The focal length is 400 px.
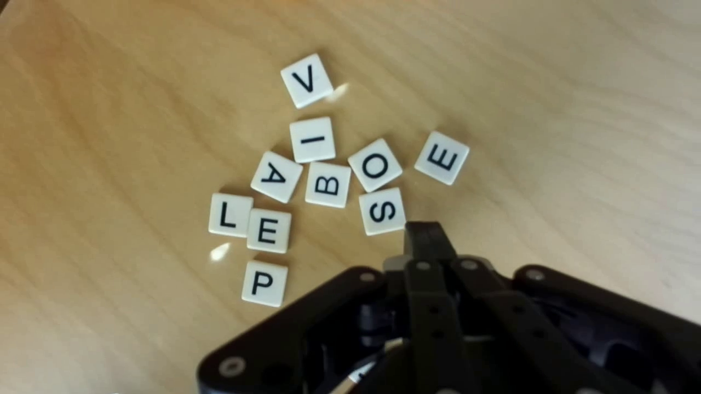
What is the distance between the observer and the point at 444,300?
10.2cm

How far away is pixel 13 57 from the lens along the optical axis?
0.192 metres

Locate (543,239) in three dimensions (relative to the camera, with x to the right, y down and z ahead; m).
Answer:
(0.086, 0.018, 0.181)

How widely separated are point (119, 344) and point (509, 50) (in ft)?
0.752

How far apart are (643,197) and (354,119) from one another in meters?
0.133

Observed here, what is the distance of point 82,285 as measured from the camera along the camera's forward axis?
0.195 metres

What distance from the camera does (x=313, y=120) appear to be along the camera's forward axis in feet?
0.592

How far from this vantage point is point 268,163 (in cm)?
18.2

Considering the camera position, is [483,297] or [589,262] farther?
[589,262]

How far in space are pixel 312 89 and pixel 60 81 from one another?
4.78 inches

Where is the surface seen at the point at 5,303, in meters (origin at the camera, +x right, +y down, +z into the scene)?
(-0.172, 0.051, 0.198)

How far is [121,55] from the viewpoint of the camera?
0.618 ft

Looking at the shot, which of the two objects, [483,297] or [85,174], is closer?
[483,297]

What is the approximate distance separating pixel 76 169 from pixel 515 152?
206 mm

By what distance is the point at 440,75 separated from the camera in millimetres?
181

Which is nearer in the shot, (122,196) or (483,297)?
(483,297)

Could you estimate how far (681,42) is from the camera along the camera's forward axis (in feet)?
0.571

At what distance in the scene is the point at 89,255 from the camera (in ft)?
0.637

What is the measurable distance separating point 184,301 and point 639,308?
17.9 cm

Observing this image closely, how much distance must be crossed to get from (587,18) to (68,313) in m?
0.278

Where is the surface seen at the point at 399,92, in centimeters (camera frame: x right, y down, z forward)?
(2.1, -4.9, 18.2)
